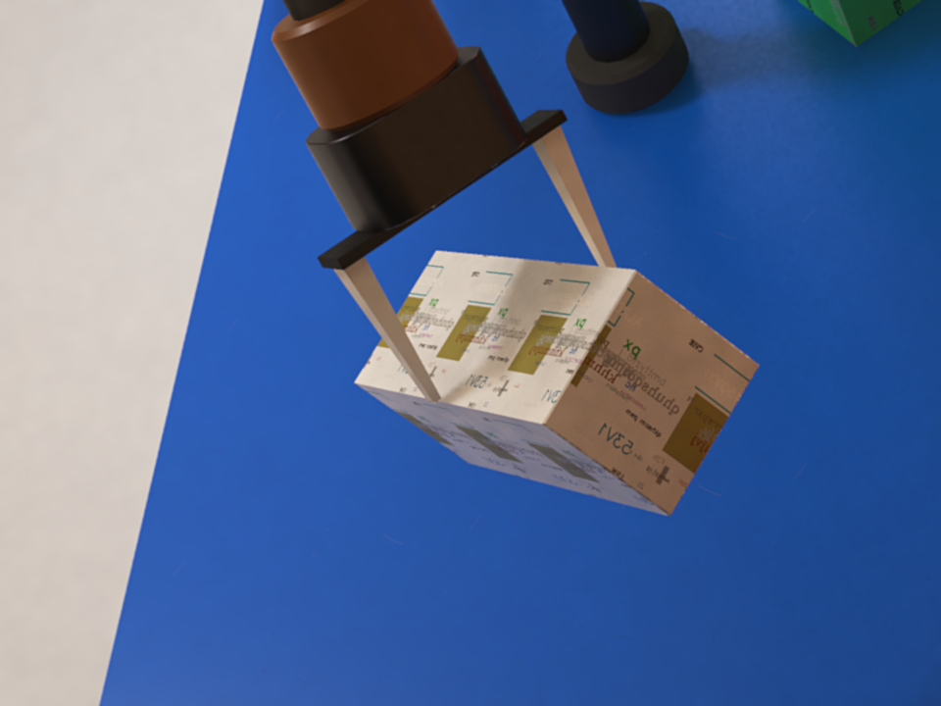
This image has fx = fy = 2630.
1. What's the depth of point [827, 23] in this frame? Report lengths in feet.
Approximately 5.6 feet.
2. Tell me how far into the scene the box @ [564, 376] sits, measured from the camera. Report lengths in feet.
Approximately 3.6 feet.
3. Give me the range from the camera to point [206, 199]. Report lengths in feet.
Approximately 10.3 feet.
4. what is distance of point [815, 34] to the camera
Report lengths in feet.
Approximately 5.6 feet.
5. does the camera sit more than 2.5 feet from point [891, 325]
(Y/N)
Y.
